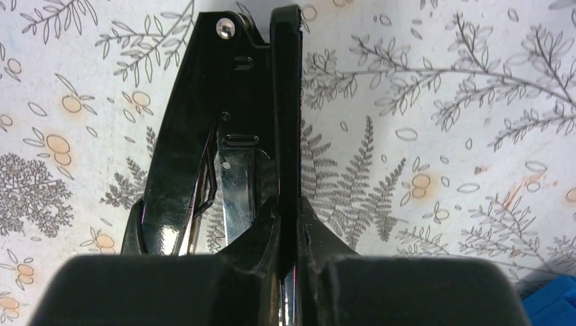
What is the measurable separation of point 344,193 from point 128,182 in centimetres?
11.2

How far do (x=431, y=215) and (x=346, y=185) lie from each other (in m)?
0.05

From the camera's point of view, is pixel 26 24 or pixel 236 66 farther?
pixel 26 24

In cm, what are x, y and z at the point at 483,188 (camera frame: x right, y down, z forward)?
(9.7, 1.1, 14.7)

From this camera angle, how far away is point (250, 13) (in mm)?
118

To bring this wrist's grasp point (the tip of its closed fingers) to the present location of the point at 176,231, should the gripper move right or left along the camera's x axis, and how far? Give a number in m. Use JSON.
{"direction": "left", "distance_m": 0.049}

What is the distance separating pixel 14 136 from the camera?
144 millimetres

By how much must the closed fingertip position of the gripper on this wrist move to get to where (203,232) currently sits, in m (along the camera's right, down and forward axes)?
(-0.048, 0.019, 0.015)

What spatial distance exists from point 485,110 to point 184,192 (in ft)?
0.45

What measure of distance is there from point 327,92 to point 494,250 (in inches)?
5.12

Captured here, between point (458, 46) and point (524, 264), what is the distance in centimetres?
13.2

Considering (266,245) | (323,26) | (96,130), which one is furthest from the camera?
(96,130)

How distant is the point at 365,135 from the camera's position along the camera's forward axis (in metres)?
0.14

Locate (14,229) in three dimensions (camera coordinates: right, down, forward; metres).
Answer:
(-0.159, 0.037, 0.168)

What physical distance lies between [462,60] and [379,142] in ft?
0.16

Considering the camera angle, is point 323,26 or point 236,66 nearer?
point 236,66

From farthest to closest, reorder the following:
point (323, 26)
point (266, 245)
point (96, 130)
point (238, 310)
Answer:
1. point (96, 130)
2. point (323, 26)
3. point (266, 245)
4. point (238, 310)

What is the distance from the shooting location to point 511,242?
16.0 cm

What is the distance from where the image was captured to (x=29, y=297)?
0.624 feet

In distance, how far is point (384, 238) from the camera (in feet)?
0.53

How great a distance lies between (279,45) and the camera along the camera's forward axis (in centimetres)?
8.6

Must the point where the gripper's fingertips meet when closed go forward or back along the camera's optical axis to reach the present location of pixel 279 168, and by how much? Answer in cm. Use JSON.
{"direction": "back", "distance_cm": 4.5}

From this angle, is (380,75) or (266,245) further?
(380,75)

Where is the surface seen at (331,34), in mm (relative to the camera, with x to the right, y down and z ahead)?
(17, -54, 120)

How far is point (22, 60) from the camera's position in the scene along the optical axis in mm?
129

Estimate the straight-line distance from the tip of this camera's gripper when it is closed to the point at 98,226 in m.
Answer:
0.11

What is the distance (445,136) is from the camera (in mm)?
137
